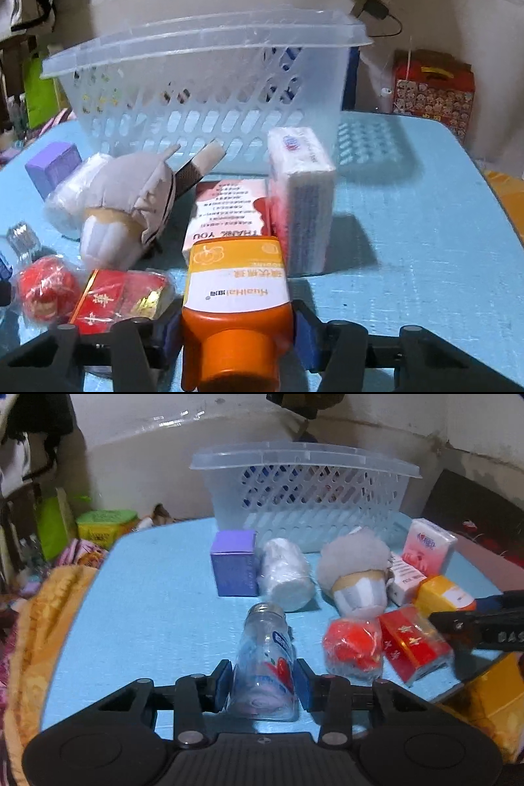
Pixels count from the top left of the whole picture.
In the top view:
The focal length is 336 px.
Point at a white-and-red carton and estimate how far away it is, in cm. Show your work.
Pixel: (226, 206)
Opposite edges: (191, 217), (263, 217)
Apparent span = 263 - 191 = 72 px
True span ≈ 4.4 cm
Depth = focal length × true span / apparent span = 336 × 4.4 / 72 = 20.5 cm
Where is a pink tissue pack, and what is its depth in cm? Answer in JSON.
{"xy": [302, 196], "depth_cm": 15.9}
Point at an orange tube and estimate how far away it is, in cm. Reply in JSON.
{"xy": [235, 301], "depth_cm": 12.9}
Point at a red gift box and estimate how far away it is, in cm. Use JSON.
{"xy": [434, 89], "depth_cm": 80.1}
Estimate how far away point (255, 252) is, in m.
0.165
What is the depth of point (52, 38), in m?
1.049
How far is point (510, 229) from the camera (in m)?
0.205
